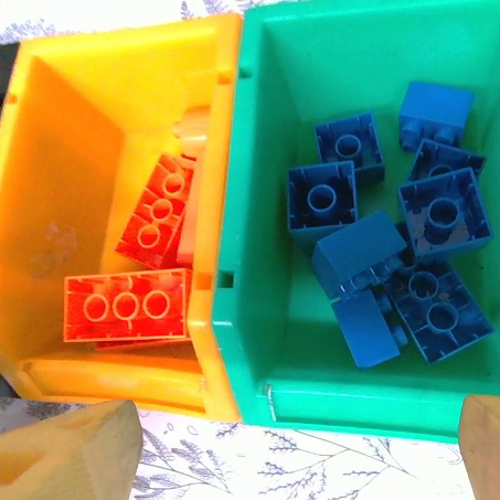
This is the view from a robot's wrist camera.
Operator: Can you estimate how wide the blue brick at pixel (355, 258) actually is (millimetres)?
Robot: 25
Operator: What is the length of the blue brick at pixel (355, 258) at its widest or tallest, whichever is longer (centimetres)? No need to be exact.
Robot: 4
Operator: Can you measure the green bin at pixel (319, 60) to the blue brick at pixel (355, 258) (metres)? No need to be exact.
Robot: 0.10
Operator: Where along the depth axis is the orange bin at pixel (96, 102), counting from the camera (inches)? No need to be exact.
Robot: 10
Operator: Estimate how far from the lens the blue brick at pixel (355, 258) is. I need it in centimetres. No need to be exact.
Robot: 17
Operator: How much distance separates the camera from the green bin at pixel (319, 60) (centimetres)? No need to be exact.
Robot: 20
